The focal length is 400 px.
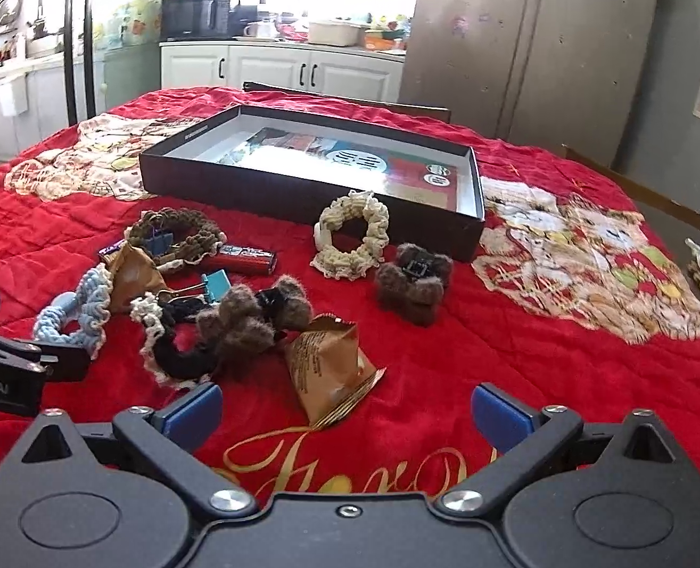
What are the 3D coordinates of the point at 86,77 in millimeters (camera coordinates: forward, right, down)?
(1437, -1297, -1024)

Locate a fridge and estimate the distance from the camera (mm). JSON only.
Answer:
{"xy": [526, 40], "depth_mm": 1145}

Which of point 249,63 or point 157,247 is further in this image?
point 249,63

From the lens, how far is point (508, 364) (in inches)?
9.18

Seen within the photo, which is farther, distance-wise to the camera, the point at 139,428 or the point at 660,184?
the point at 660,184

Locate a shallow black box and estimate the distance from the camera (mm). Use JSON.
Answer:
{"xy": [298, 189], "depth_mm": 317}

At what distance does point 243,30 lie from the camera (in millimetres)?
1784

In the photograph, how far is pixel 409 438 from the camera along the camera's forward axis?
18.3 centimetres

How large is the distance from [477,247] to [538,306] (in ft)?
0.278

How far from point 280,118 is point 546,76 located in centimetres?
121.4

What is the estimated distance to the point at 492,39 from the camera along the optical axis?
1178 mm

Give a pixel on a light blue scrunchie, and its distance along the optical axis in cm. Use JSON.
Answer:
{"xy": [71, 317], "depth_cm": 20.9}

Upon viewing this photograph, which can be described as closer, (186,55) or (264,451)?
(264,451)

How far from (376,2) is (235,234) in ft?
7.001

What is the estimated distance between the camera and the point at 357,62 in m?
1.668

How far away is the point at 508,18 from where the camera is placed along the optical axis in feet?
3.655

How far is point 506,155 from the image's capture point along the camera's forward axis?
1.926 feet

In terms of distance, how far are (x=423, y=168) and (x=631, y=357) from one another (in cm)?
31.6

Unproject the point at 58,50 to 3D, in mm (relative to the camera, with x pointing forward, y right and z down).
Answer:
(2062, -2293, -1858)

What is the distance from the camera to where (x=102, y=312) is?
0.190 m
